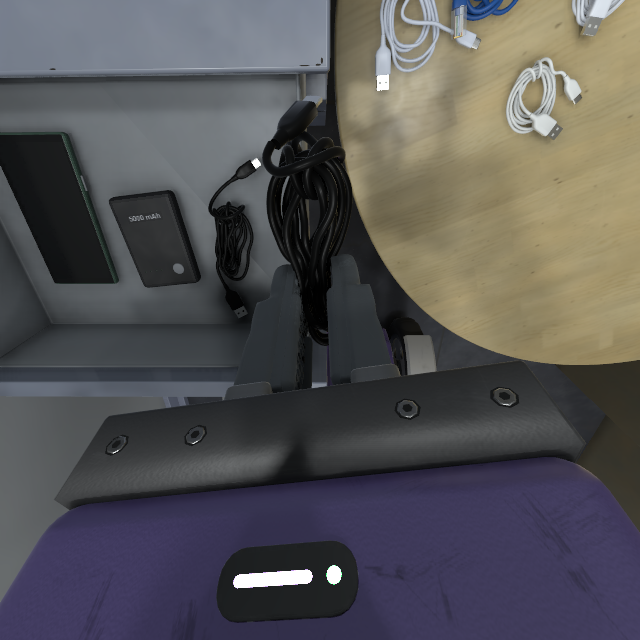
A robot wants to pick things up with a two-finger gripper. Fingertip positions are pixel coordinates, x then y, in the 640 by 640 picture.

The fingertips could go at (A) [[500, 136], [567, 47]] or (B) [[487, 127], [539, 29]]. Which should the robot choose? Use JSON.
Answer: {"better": "A", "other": "slips"}

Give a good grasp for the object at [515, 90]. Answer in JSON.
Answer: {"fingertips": [[533, 146], [538, 48]]}

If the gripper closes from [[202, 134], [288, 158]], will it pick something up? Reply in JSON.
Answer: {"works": false, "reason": "slips"}

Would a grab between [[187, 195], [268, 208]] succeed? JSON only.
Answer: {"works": true}

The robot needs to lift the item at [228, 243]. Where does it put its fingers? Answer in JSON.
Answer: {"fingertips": [[194, 217], [270, 264]]}

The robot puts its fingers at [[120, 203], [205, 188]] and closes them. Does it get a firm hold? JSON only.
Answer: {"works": false, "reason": "finger_hits_object"}

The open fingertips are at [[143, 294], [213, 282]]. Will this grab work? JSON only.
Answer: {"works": false, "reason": "slips"}

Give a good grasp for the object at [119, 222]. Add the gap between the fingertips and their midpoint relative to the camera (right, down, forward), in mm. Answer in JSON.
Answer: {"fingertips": [[121, 244], [200, 235]], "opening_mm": 86, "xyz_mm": [-169, -85, 334]}

